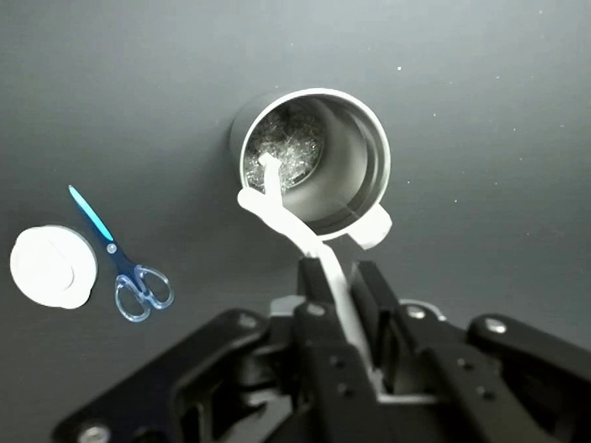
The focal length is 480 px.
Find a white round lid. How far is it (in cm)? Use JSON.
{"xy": [52, 255], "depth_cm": 49.5}
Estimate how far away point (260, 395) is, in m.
0.123
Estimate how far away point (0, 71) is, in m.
0.459
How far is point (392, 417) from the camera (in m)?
0.090
